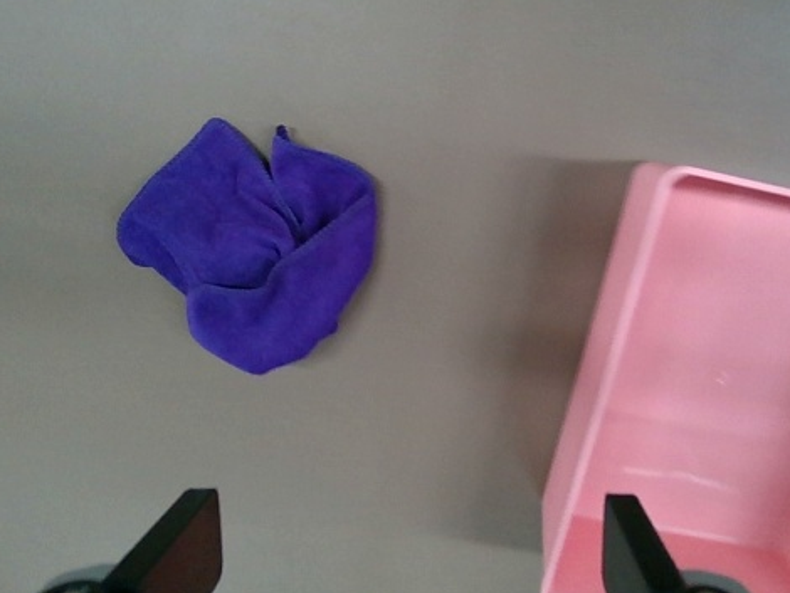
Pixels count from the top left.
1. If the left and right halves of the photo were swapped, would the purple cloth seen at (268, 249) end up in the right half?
yes
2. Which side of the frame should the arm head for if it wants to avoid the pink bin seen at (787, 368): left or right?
left
